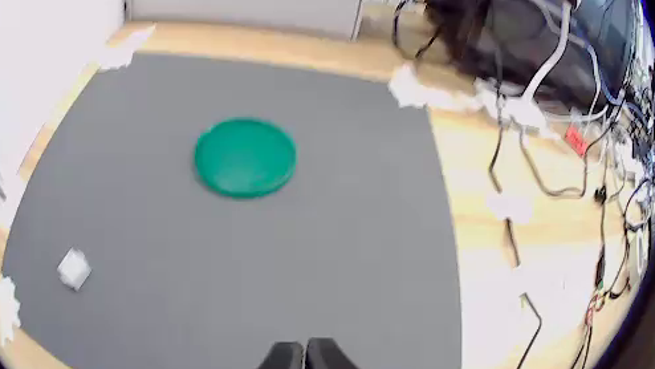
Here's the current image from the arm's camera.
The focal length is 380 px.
The side of the image the green lid located at (247,159) must move toward to reach the white terminal located at (73,268) is the left.
In image terms, the vertical direction the green lid located at (247,159) must move to reach the white terminal located at (73,268) is down.
Along the camera's depth axis, the green lid located at (247,159) relative to the white terminal located at (73,268) is farther.
